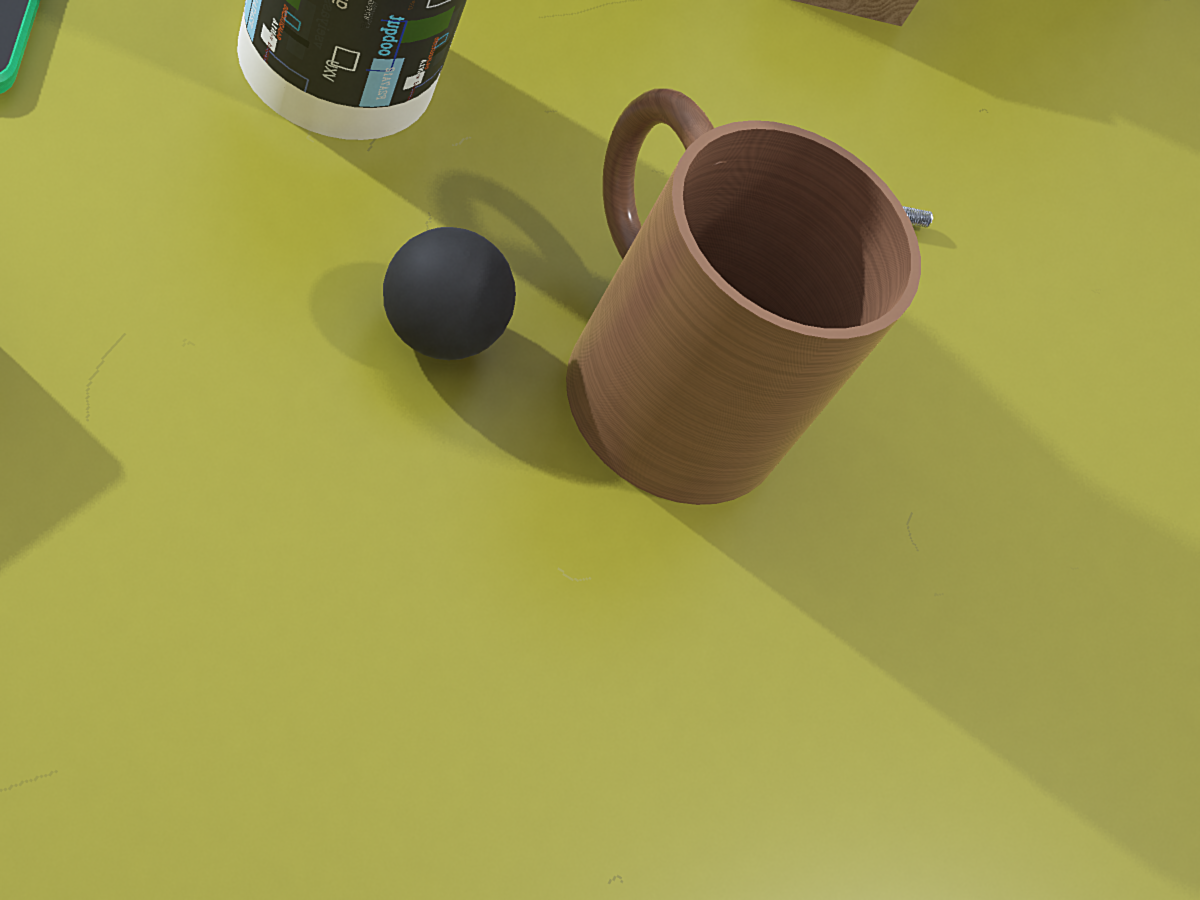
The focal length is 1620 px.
**Question:** Please tell me the depth of pixel (697, 825) as seen from the camera. Report lengths in centimetres.
**Answer:** 42.8 centimeters.

**Question:** What distance is pixel (386, 310) from the camera at? Report lengths in centimetres.
**Answer:** 46.2 centimeters.

**Question:** At what distance from the camera does the ball at pixel (449, 293) appear? Report lengths in centimetres.
**Answer:** 44.8 centimeters.

**Question:** Give me the depth of the mug at pixel (701, 348). Report lengths in centimetres.
**Answer:** 42.5 centimeters.

**Question:** need distance the ball at pixel (449, 293) to the mug at pixel (701, 348)
Report lengths in centimetres.
**Answer:** 7.4 centimeters.

**Question:** Let me check the distance from pixel (682, 139) to pixel (779, 551). Report lengths in centimetres.
**Answer:** 12.5 centimeters.

**Question:** How far does pixel (389, 29) sit from pixel (1129, 746)? Report lengths in centimetres.
**Answer:** 30.7 centimeters.

**Question:** Distance of pixel (682, 139) from camera < 20 centimeters?
**Answer:** No.

